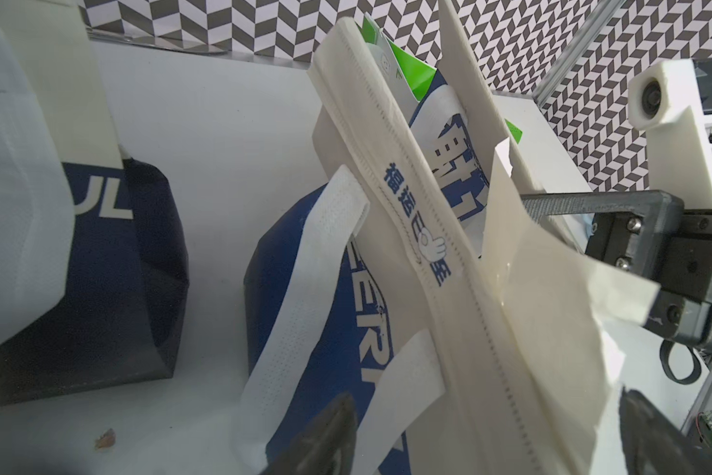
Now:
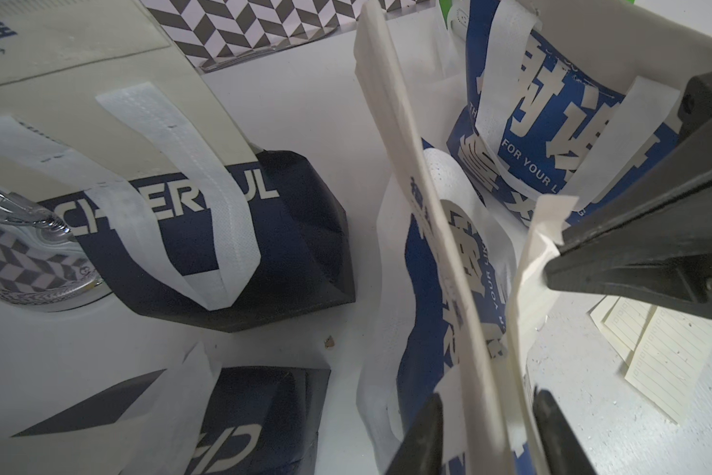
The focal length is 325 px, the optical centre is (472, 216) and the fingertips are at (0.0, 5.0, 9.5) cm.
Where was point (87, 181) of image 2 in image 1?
out of view
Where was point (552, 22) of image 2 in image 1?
[472, 125]
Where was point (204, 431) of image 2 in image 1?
out of view
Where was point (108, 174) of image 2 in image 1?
out of view
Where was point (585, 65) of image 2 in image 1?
[486, 169]
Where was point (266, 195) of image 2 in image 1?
[110, 213]
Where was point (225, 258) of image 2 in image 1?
out of view
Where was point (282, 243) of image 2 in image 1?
[102, 281]
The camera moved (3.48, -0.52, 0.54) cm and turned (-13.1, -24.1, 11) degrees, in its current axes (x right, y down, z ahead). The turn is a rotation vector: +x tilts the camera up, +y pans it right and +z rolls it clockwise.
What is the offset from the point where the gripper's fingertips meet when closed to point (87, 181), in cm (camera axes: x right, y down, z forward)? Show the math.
Same point in image 1: out of view, so can't triangulate
Estimated depth ≈ 17.7 cm
Right of the camera = (x - centre x) · depth / focal length = (87 - 472) · 17.7 / 325 = -21.0 cm
Down from the camera = (y - centre y) · depth / focal length = (181 - 216) · 17.7 / 325 = -1.9 cm
Offset = (right, down, depth) - fingertips = (-21.0, -1.9, 17.7) - (0.0, 5.0, 9.5) = (-21.0, -6.9, 8.2) cm
Between the fingers? no
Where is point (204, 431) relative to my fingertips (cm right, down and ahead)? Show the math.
Same point in image 1: out of view, so can't triangulate
Estimated depth ≈ 15.3 cm
Right of the camera ≈ -12.8 cm
Down from the camera ≈ 9.5 cm
Offset = (right, down, depth) - fingertips = (-12.8, 9.5, 15.3) - (0.0, 5.0, 9.5) = (-12.8, 4.5, 5.8) cm
Between the fingers? no
